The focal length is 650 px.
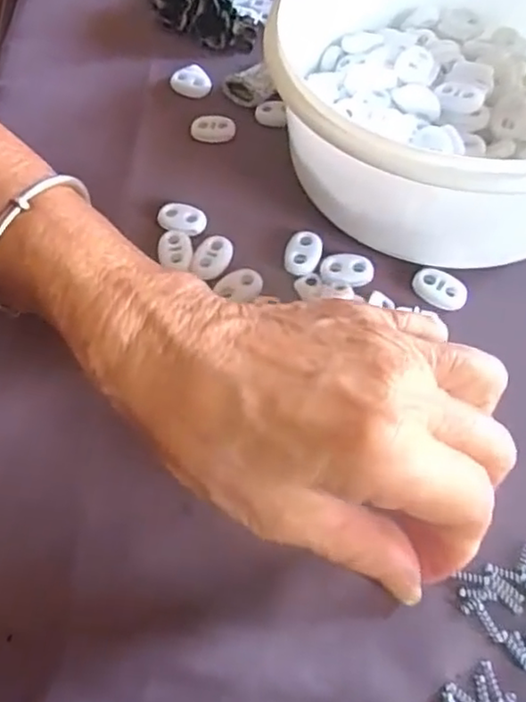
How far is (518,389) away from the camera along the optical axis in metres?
0.252

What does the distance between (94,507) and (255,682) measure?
0.268ft

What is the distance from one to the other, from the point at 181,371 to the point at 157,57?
242 millimetres

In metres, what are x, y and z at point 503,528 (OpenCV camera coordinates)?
(0.081, 0.058, 0.228)

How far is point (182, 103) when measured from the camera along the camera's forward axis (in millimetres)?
338

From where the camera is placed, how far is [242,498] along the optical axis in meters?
0.190

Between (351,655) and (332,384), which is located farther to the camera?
(351,655)

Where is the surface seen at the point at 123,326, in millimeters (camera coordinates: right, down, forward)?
(-41, -8, 192)

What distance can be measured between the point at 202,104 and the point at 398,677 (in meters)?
0.274

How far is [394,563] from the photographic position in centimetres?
21.0

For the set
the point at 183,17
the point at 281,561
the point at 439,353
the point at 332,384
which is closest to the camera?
the point at 332,384

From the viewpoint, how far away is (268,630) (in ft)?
0.705

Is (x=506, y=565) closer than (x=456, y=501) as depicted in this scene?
No

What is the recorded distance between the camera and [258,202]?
0.984 ft

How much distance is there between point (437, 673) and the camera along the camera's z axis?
21.1 centimetres

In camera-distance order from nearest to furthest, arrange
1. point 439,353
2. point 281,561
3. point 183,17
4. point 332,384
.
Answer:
point 332,384
point 439,353
point 281,561
point 183,17

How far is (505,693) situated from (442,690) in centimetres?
1.8

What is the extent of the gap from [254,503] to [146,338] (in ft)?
0.184

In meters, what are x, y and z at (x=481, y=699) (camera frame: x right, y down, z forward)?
(0.065, 0.101, 0.208)

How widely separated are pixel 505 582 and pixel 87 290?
16.4 centimetres

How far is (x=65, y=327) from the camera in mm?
199

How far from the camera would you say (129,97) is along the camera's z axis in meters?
0.340

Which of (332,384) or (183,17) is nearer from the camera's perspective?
(332,384)
